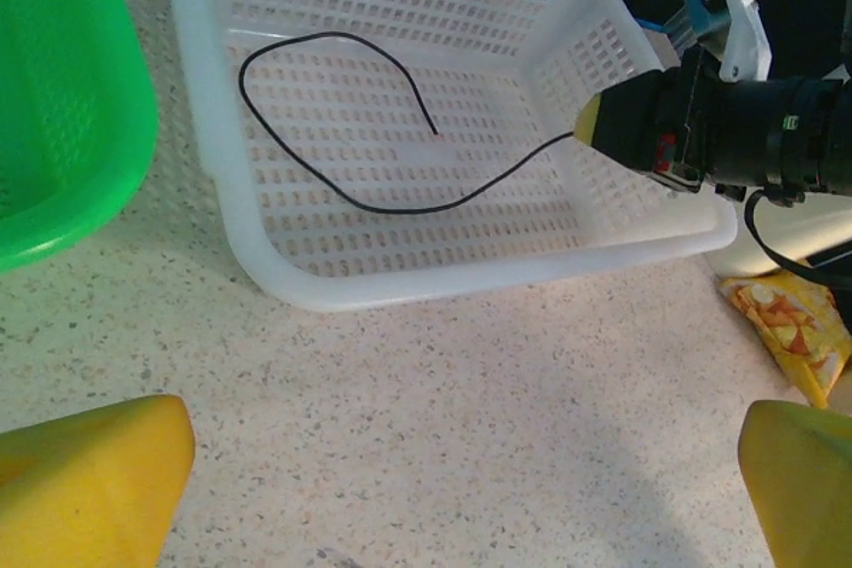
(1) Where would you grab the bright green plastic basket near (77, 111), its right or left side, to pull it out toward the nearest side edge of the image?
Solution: left
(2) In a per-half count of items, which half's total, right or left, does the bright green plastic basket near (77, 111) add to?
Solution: left
